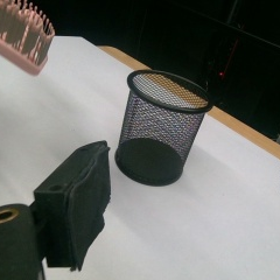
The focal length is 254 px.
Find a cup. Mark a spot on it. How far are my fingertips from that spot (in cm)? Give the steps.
Where the fingertips would meet: pixel (195, 159), depth ~ 11.2 cm
Cup: pixel (166, 124), depth ~ 23.8 cm
Ahead = object depth - fingertip depth = 23.8 - 11.2 = 12.6 cm
Right of the fingertips ~ -1.7 cm
Down from the fingertips ~ -2.4 cm
Total distance = sqrt(ahead**2 + right**2 + down**2) = sqrt(12.6**2 + (-1.7)**2 + (-2.4)**2) = 12.9 cm
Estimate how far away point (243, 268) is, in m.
0.226
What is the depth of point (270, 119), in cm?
170.8
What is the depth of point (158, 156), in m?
0.261
